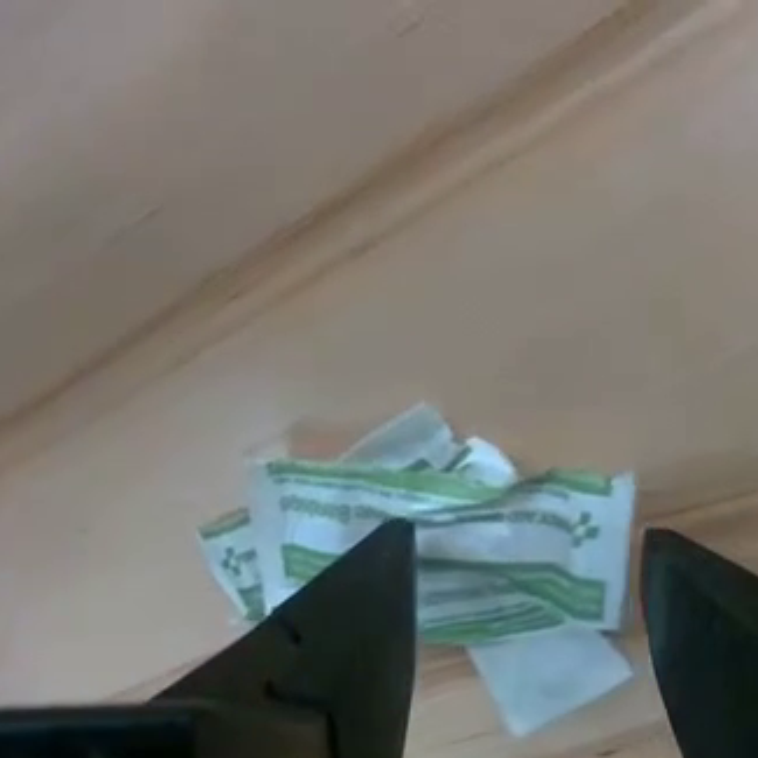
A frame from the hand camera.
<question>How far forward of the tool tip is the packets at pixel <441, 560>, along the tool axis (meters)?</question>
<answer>0.010</answer>
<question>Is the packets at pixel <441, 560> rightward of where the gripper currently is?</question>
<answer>no</answer>
